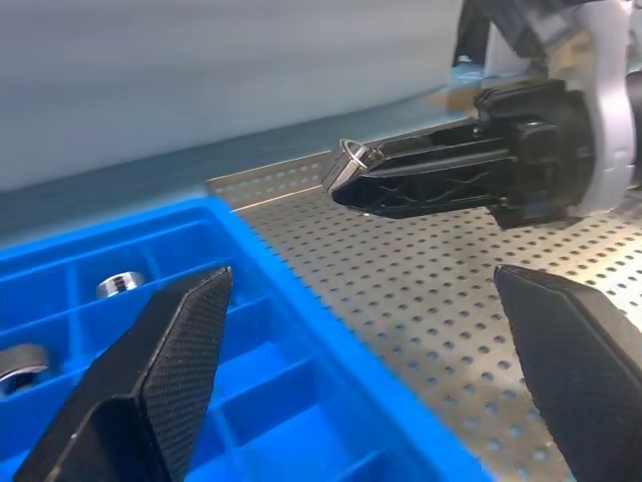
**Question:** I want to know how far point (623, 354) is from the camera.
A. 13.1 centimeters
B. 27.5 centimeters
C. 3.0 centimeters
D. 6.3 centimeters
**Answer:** D

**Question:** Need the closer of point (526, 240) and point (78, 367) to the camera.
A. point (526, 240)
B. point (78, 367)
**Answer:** B

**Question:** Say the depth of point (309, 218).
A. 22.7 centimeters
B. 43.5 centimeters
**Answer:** B

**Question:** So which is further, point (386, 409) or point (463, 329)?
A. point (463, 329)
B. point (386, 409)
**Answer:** A

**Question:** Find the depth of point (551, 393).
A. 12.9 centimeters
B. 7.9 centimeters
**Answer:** B

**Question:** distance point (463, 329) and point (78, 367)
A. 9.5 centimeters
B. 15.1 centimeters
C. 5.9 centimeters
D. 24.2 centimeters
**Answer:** D

